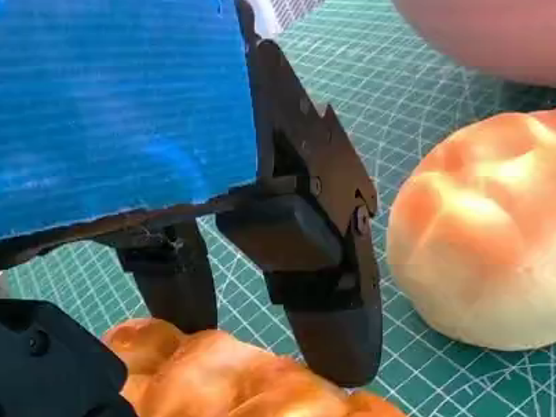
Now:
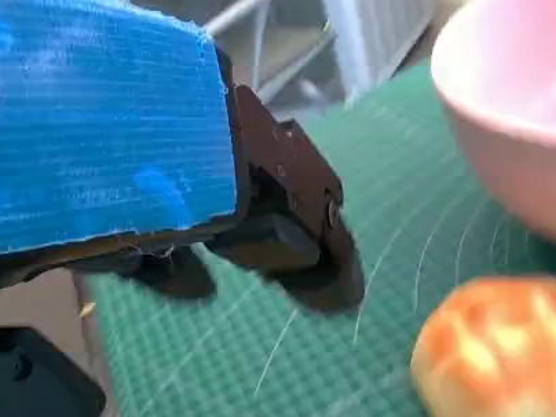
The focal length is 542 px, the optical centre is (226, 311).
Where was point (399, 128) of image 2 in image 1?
[326, 54]
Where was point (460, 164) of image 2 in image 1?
[400, 66]
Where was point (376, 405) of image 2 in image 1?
hidden
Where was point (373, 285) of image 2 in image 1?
hidden
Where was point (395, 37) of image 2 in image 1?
hidden
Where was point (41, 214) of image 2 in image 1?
on the gripper
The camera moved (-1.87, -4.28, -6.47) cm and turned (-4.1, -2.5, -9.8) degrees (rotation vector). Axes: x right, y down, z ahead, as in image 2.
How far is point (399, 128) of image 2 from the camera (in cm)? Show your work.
Match in image 1: (326, 54)
Lens distortion: small
With the camera's turn undone = (326, 54) rotated by (4.1, 2.5, 9.8) degrees = (403, 26)
Shift in y = 26 - 128 = -102 px
Pixels from centre = 26 - 311 = -285 px
Depth = (focal length * move down - pixels from centre * move ahead) / shift = (542 * (-4.28) - (-285) * (-6.47)) / (-102) = (-2319.76 - 1843.95) / (-102) = -4163.71 / (-102) = 40.8 cm
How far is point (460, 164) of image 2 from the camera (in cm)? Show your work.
Match in image 1: (400, 66)
Lens distortion: small
With the camera's turn undone = (400, 66) rotated by (4.1, 2.5, 9.8) degrees = (478, 51)
Shift in y = 51 - 164 = -113 px
Pixels from centre = 51 - 311 = -260 px
Depth = (focal length * move down - pixels from centre * move ahead) / shift = (542 * (-4.28) - (-260) * (-6.47)) / (-113) = (-2319.76 - 1682.2) / (-113) = -4001.96 / (-113) = 35.4 cm
